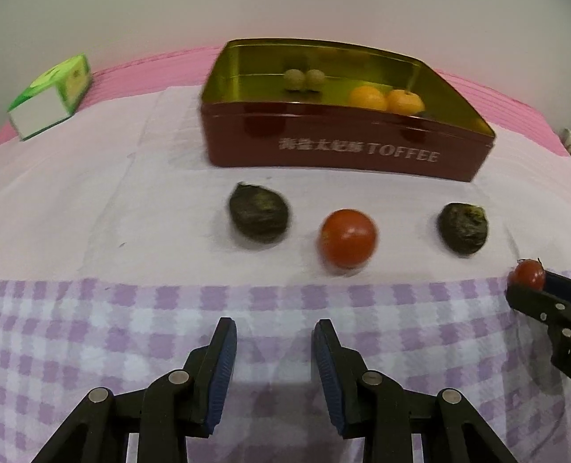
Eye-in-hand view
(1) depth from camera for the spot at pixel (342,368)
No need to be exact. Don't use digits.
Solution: three inches
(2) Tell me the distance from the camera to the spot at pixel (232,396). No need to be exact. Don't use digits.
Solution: four inches
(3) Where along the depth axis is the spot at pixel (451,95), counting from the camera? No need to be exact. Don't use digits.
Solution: nine inches
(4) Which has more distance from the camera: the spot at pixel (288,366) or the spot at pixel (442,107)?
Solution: the spot at pixel (442,107)
